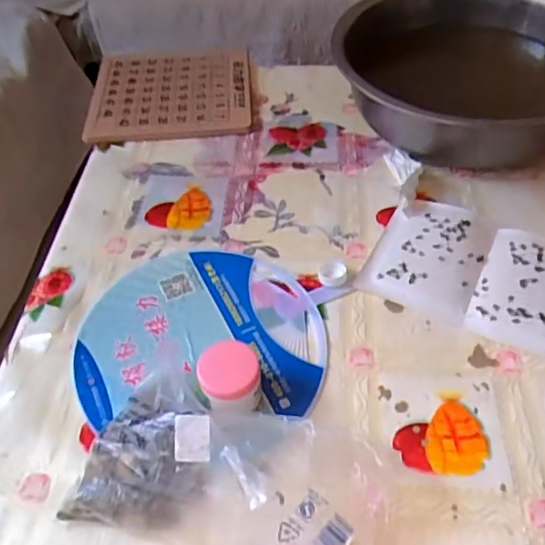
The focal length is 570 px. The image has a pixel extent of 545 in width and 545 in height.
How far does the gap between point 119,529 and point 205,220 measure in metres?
0.385

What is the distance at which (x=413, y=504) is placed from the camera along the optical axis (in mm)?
488

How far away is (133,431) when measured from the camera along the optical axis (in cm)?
50.2

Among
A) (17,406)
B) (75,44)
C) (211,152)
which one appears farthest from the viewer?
(75,44)

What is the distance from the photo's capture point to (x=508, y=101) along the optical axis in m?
1.118

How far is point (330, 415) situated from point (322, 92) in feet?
1.859

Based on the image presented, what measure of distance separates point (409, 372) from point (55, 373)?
0.367 m

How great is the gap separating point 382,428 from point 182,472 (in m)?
0.192

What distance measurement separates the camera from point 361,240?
713 millimetres

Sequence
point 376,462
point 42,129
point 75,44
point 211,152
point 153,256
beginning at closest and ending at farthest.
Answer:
point 376,462 < point 153,256 < point 211,152 < point 42,129 < point 75,44

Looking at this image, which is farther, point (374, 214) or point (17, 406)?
point (374, 214)

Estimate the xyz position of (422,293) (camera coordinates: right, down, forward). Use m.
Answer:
(0.168, 0.024, 0.636)

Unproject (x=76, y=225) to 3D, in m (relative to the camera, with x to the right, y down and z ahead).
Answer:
(-0.257, -0.062, 0.744)

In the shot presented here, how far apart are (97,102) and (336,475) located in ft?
2.296

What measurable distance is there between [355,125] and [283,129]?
0.443 feet

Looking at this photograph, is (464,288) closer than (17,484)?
No

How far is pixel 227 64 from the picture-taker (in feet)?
3.182

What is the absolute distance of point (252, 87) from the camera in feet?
3.127

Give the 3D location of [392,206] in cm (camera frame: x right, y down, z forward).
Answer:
(15.7, -8.6, 74.0)

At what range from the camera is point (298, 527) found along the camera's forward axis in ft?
1.447

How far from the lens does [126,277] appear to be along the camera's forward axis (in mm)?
674

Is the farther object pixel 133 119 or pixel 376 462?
pixel 133 119

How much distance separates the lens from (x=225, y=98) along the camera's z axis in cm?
91.2
